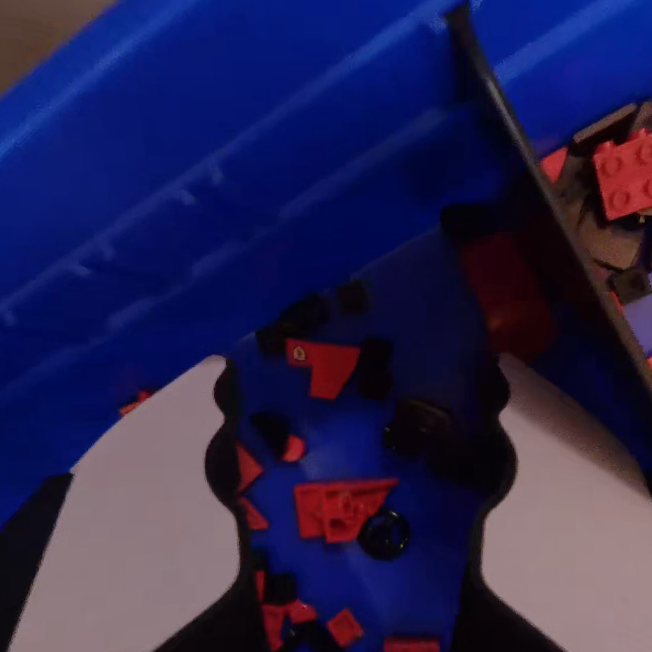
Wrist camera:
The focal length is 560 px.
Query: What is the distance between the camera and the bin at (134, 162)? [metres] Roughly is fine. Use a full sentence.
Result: The camera sees the bin at (134, 162) at a depth of 0.09 metres.
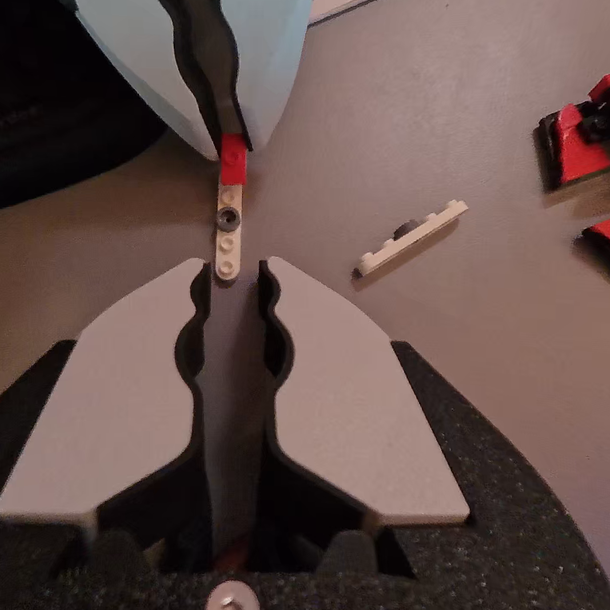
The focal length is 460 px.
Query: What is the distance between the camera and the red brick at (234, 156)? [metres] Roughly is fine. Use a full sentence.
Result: The camera sees the red brick at (234, 156) at a depth of 0.14 metres.
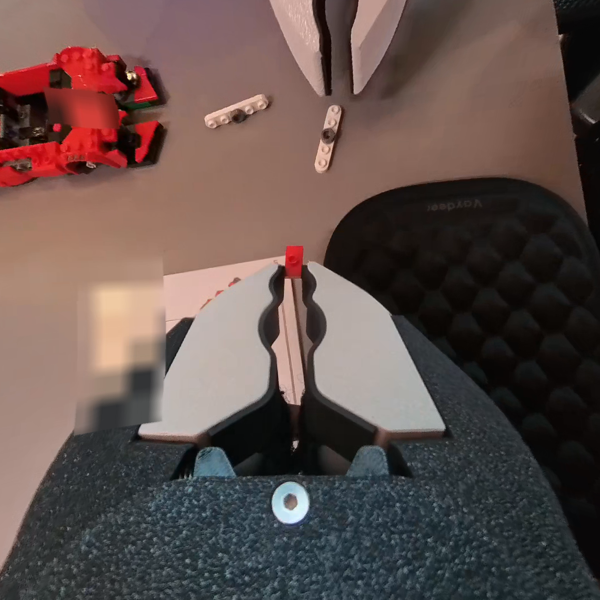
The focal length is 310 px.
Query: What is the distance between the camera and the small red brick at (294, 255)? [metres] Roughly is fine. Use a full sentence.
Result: The camera sees the small red brick at (294, 255) at a depth of 0.14 metres.
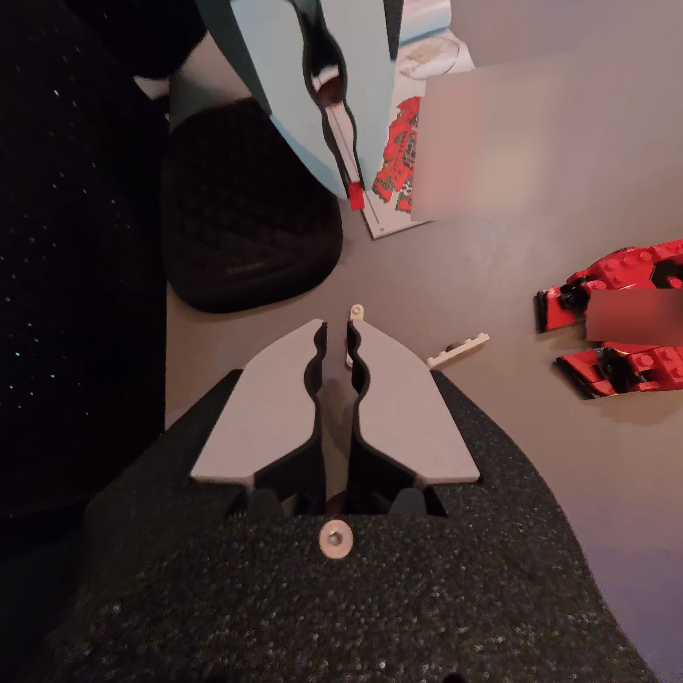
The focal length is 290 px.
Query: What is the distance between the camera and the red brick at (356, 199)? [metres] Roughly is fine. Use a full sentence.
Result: The camera sees the red brick at (356, 199) at a depth of 0.17 metres.
